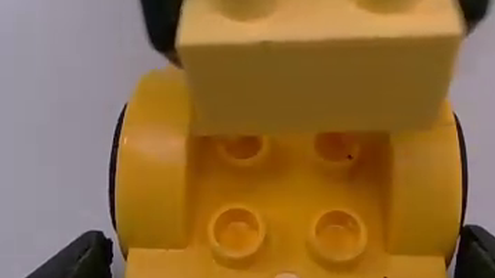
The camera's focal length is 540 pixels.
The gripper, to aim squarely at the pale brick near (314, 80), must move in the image up.
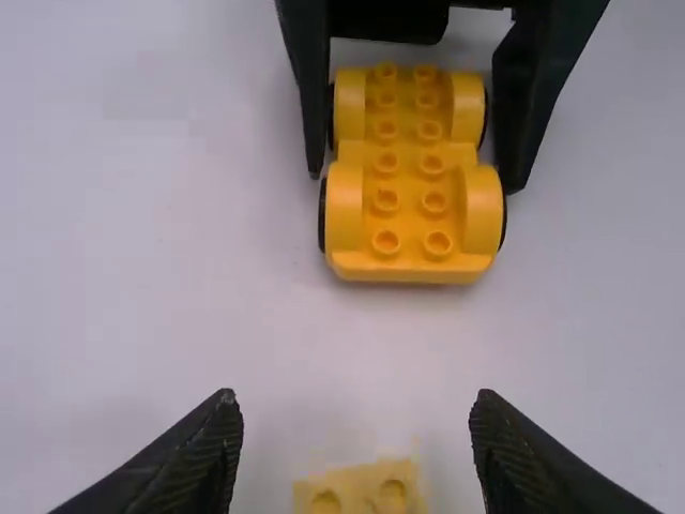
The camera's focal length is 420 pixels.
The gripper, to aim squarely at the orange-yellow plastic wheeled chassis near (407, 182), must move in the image up.
